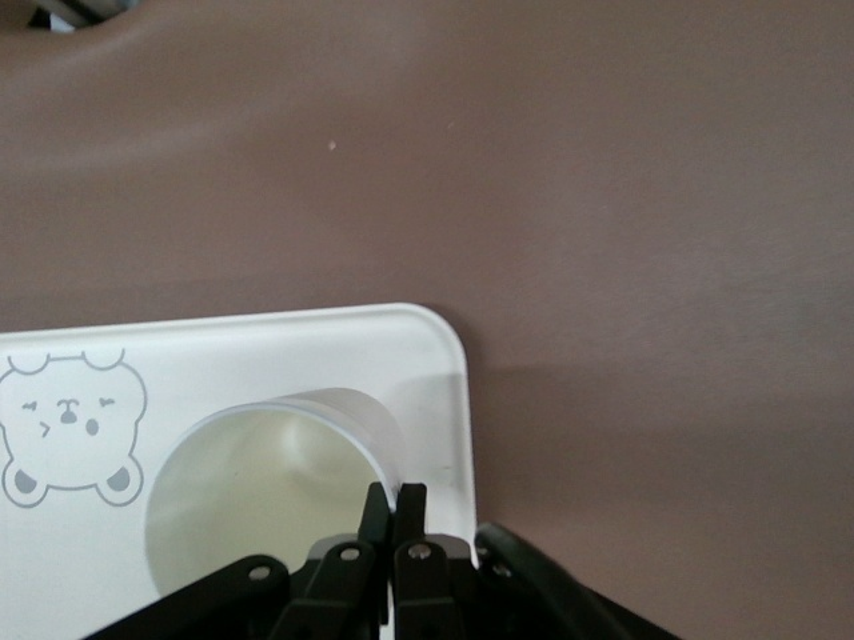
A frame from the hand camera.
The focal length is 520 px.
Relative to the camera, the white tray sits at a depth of 29.9 cm.
